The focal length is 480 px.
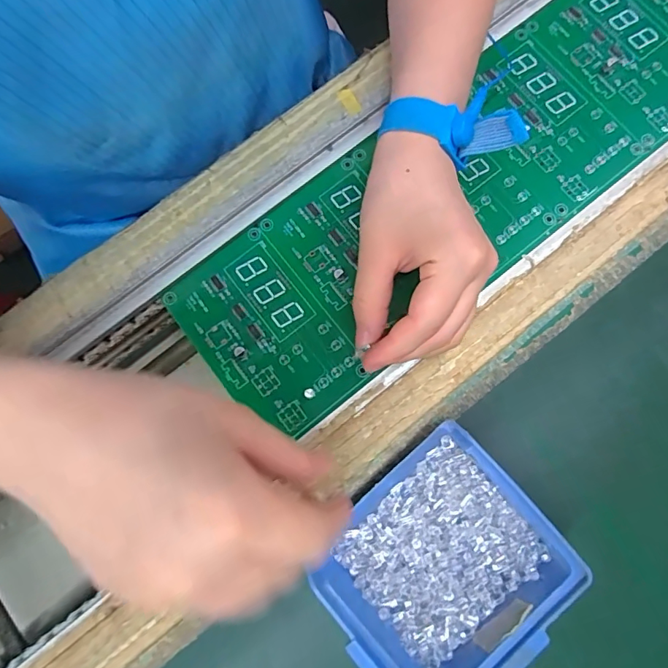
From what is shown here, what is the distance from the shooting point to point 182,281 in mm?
316

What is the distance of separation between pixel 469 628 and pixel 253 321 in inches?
8.16

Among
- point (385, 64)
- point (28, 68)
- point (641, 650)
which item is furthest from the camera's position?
point (385, 64)

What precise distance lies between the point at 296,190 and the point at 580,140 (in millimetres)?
194

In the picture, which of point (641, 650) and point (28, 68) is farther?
point (641, 650)

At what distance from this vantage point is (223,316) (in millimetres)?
309

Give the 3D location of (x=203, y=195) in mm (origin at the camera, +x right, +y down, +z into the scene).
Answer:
(-82, -90, 310)

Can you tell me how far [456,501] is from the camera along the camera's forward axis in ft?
0.832

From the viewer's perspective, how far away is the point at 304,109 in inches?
12.24

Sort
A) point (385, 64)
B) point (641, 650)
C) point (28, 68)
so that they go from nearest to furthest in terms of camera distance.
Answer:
point (28, 68)
point (641, 650)
point (385, 64)

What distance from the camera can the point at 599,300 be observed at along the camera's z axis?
0.273 m

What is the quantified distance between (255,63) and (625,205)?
0.808ft

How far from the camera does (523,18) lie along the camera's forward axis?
0.311 m

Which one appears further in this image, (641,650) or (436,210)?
(641,650)

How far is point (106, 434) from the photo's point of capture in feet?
0.577

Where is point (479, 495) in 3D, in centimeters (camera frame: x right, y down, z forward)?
(7.8, 8.5, 25.0)

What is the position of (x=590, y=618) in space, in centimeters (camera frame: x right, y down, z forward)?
(14.3, 15.7, 25.9)

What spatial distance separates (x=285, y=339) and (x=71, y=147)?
6.03 inches

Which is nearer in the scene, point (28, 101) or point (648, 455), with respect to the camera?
point (28, 101)

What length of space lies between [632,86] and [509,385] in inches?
8.91

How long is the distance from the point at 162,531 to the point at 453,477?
15.0cm

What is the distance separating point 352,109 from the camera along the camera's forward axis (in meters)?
0.308

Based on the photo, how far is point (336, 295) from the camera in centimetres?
30.2
